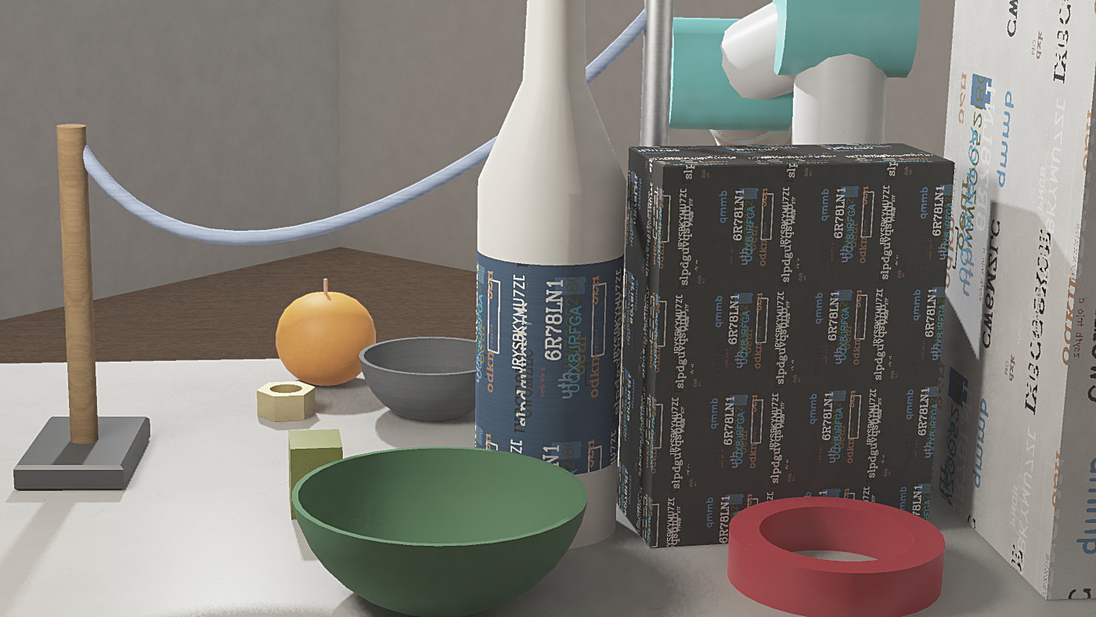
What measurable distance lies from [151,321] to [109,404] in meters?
3.517

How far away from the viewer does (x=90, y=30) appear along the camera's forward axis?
4652mm

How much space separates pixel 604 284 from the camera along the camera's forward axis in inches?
35.15

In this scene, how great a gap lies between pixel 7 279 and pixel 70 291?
373.9cm

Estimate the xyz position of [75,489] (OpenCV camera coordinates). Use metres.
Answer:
(-0.263, 0.101, 0.985)

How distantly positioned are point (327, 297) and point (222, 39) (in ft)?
13.109

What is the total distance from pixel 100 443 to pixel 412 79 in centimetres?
431.2

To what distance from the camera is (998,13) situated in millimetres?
913

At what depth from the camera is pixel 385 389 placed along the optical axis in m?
1.106

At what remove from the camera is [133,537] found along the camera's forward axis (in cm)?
91.8

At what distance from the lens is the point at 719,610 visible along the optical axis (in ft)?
2.762

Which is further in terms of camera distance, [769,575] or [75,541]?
[75,541]

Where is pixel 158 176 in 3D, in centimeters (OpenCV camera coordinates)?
(-108.1, -36.6, 491.9)

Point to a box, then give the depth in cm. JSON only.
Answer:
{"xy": [779, 330], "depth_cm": 90.5}

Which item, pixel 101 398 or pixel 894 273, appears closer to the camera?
pixel 894 273

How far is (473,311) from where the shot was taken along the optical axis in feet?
15.637

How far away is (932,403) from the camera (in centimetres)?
93.3
